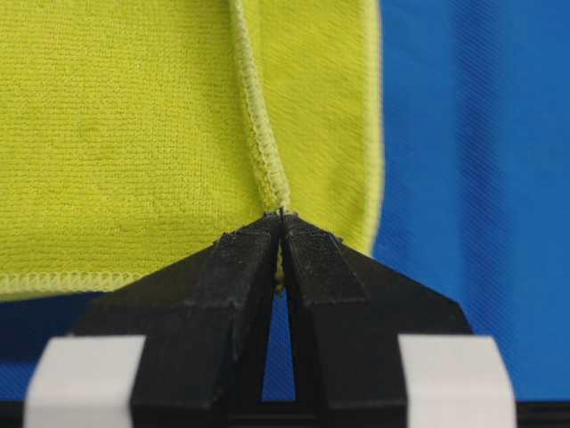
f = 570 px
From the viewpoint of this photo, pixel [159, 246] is 15.5 centimetres away.
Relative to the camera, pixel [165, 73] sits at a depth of 17.6 centimetres.
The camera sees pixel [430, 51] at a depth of 19.8 centimetres.
